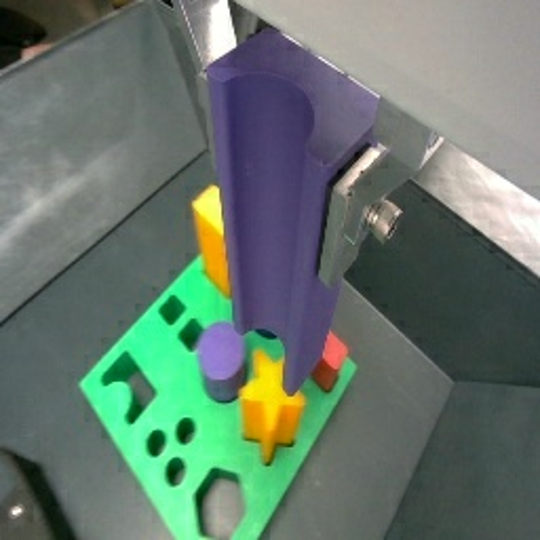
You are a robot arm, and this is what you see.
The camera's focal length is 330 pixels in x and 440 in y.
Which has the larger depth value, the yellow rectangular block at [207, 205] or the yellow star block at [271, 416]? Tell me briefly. The yellow rectangular block is farther.
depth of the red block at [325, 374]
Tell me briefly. That's 353 millimeters.
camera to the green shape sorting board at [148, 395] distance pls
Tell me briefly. 414 millimeters or so.
